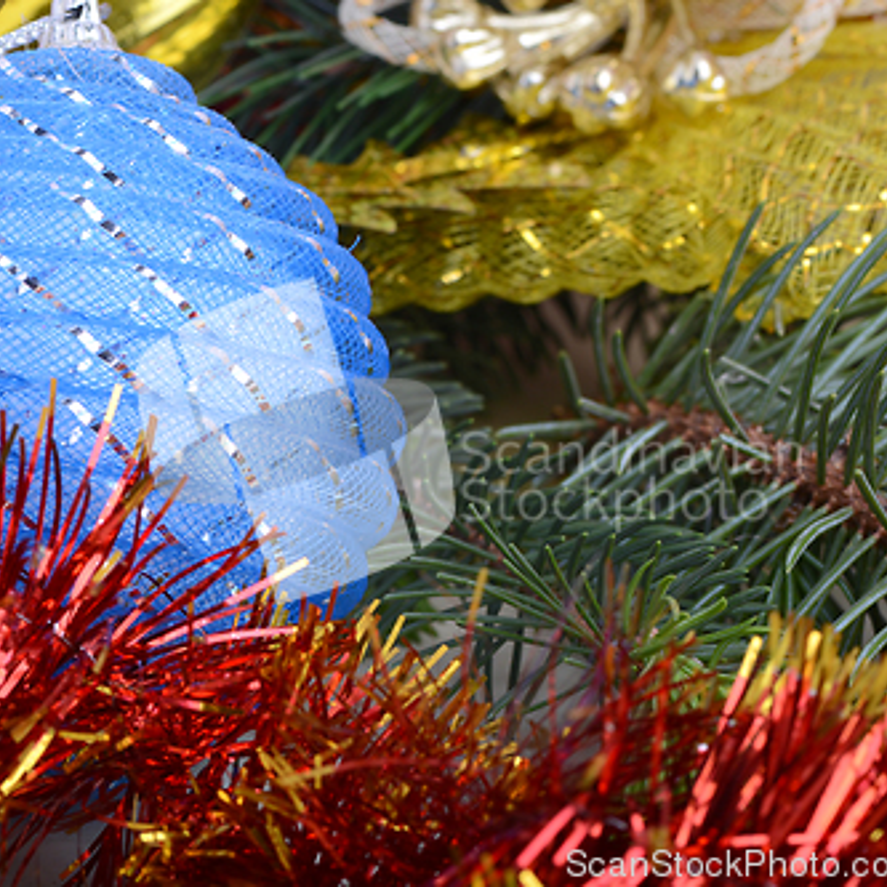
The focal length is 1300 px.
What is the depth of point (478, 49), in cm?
17.4
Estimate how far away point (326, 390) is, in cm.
12.3
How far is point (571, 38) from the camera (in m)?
0.179
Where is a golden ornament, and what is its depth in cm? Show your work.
Location: (603, 94)
Edges: (560, 89), (648, 99)
Size in the image = √((648 - 560)² + (99 - 89)²) = 89 px
True size ≈ 1.2 cm
Depth = focal length · true size / size in the image = 1300 · 1.2 / 89 = 17.5 cm
